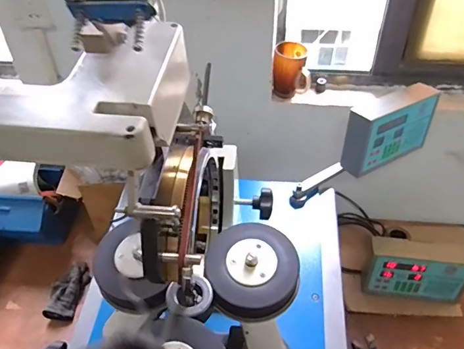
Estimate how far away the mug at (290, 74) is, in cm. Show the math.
Edges: (290, 41), (290, 99)
Physical size ≈ 14.3 cm
Size in pixels = 99 - 41 = 58 px
Focal length ≈ 400 px
Depth = focal length · physical size / size in pixels = 400 · 14.3 / 58 = 98.6 cm
